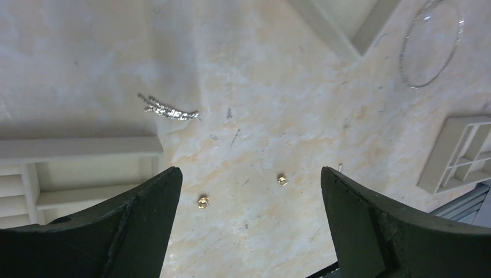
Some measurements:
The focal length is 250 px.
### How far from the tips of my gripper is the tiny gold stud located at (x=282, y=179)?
14.8 cm

